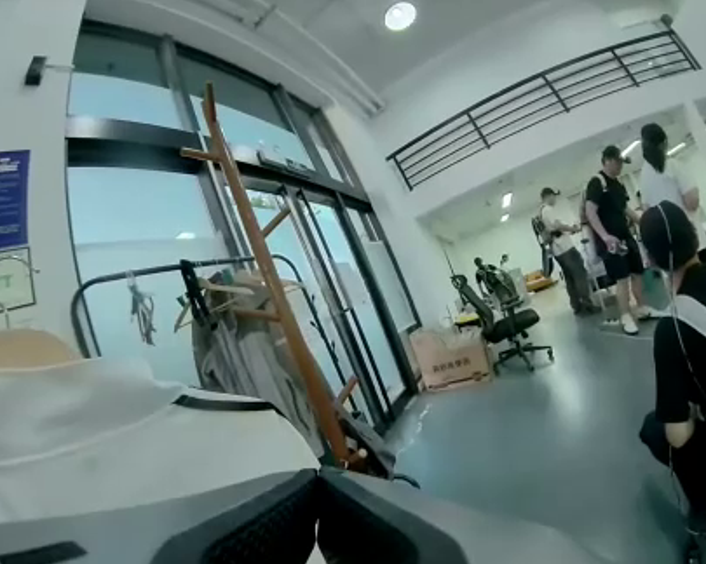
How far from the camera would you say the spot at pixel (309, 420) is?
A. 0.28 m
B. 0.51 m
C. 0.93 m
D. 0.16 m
C
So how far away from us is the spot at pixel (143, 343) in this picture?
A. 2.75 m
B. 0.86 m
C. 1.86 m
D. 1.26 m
B
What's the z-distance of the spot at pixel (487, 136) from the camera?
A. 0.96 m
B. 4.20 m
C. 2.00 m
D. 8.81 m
B
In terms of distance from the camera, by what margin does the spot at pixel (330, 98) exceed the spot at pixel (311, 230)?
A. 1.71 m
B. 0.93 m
A
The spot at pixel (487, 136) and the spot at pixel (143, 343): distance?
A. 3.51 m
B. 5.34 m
B
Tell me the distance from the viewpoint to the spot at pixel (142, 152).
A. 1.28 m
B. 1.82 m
A
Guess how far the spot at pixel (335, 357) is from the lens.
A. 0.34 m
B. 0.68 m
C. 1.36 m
C
